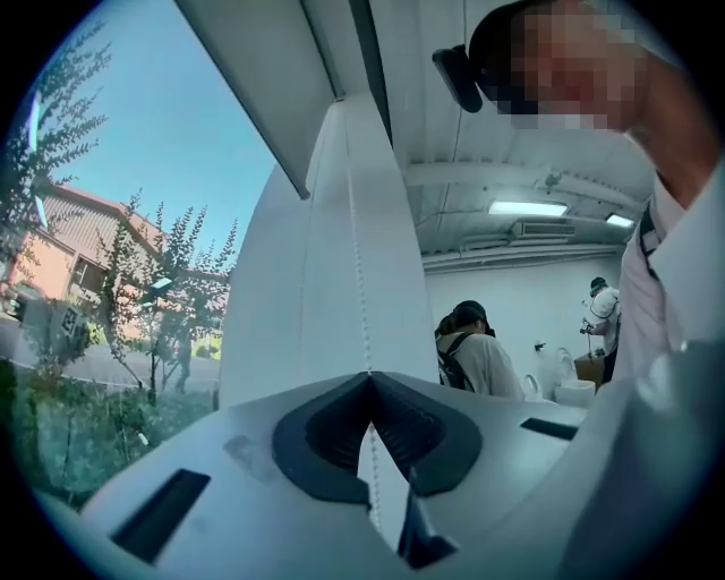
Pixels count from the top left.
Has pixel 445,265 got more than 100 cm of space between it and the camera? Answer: Yes.
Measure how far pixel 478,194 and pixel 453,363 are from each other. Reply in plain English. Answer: My estimate is 191.8 cm.
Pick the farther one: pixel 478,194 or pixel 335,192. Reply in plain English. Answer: It's pixel 478,194.
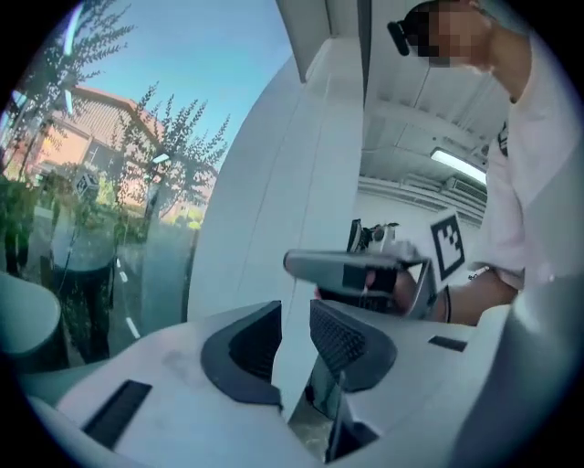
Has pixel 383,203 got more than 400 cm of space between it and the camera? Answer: No.
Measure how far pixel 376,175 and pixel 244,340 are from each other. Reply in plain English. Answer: My estimate is 301.7 cm.
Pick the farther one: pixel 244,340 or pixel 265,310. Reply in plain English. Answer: It's pixel 265,310.
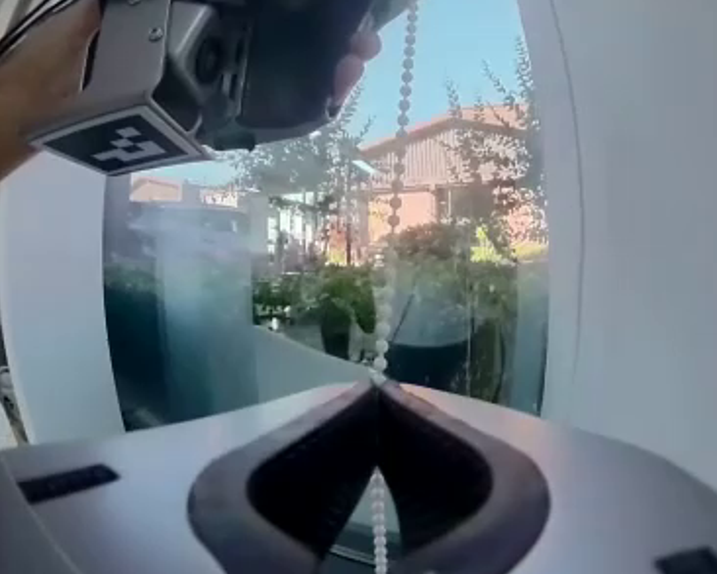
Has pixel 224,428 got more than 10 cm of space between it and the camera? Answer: No.
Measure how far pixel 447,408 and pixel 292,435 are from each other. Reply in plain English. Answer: My estimate is 4.7 cm.
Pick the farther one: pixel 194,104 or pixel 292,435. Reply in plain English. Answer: It's pixel 194,104.
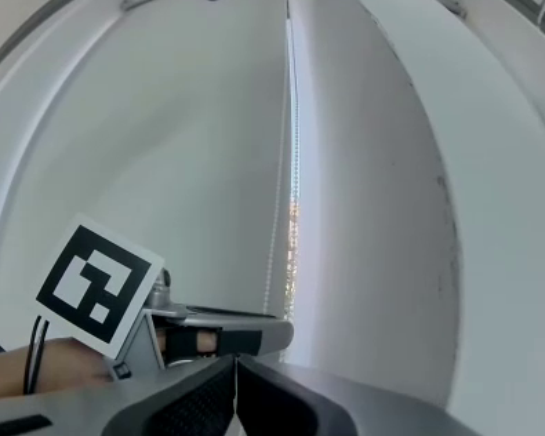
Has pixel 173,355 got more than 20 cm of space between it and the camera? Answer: No.
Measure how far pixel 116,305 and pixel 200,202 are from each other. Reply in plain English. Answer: My estimate is 19.9 cm.
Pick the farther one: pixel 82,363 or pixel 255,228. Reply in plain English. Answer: It's pixel 255,228.
